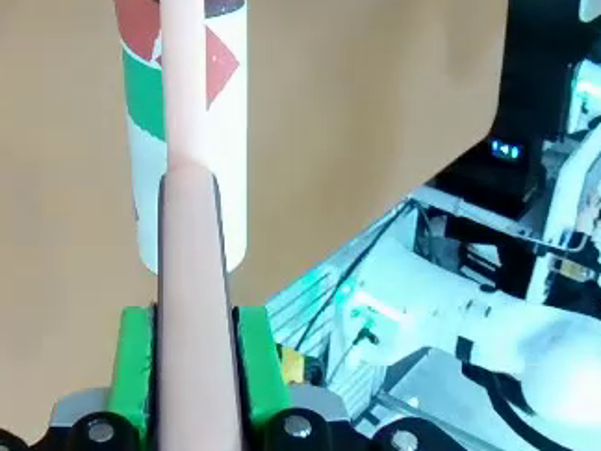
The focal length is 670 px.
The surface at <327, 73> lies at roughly 592 millimetres from the camera.
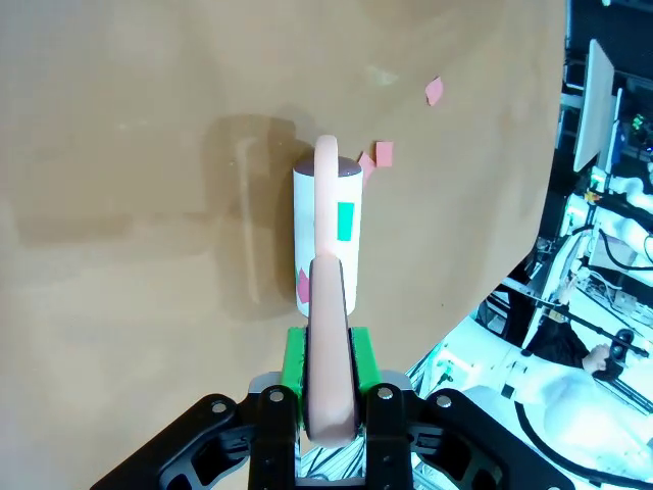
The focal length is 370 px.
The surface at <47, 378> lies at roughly 153 millimetres from the camera.
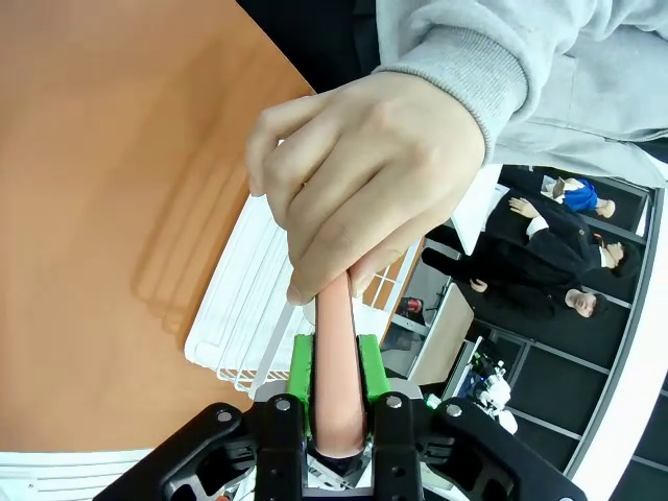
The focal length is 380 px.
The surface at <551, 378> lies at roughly 3912 millimetres from the camera.
